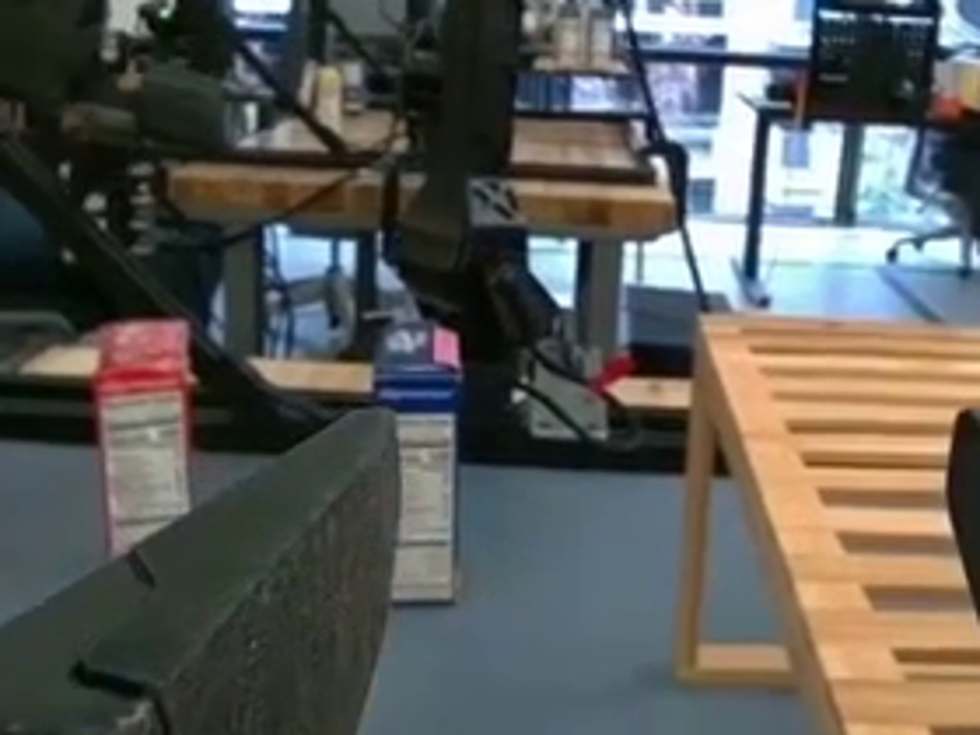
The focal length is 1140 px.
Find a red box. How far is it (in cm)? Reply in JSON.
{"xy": [138, 348], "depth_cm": 54.5}
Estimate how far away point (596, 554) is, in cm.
62.3
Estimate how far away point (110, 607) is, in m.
0.07
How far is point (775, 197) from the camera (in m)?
4.53
